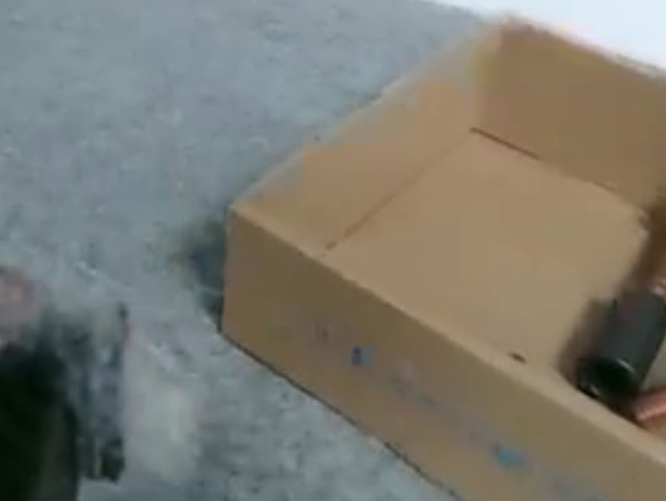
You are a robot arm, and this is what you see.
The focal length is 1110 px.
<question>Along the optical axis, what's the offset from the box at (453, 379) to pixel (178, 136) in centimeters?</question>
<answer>13.9 centimetres.</answer>
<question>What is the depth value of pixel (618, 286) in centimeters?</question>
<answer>38.9 centimetres.</answer>
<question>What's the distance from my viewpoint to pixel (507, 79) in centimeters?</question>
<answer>43.8 centimetres.</answer>
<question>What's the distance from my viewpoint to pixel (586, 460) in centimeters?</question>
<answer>26.8 centimetres.</answer>
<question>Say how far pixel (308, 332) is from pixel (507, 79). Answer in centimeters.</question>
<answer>17.6 centimetres.</answer>
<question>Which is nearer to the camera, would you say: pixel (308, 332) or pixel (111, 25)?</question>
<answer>Pixel (308, 332).</answer>
